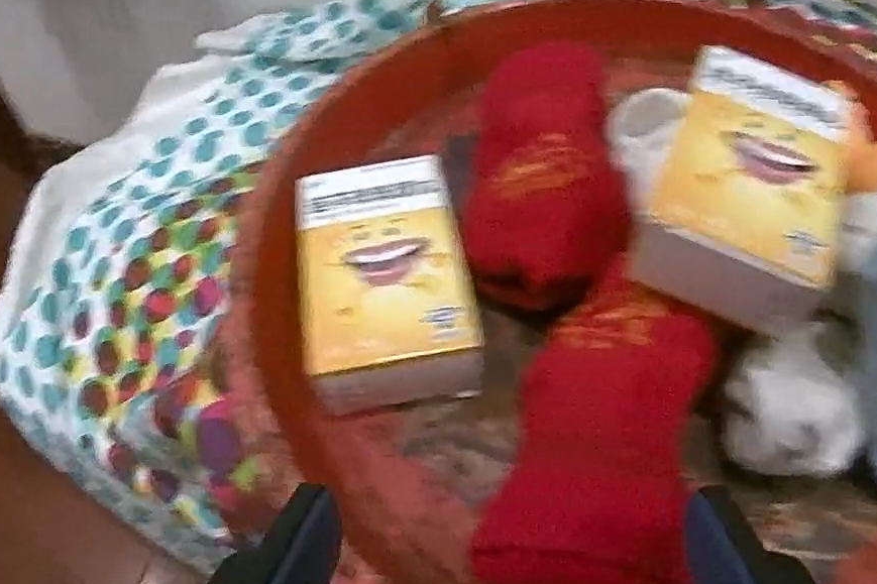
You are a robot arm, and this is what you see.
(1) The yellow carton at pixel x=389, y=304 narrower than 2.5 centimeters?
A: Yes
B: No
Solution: B
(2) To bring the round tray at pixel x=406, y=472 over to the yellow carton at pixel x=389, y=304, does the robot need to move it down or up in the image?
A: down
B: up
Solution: B
